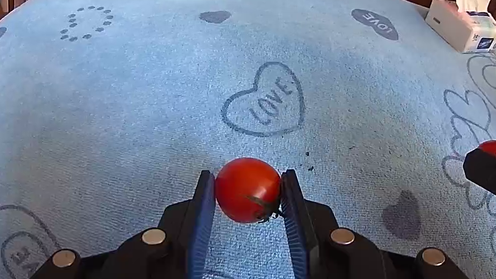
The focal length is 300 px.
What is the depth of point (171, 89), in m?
0.216
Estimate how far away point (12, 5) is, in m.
1.514
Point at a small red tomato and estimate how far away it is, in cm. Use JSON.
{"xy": [246, 184], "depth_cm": 11.0}
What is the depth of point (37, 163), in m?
0.148
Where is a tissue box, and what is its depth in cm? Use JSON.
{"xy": [468, 30], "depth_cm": 34.6}
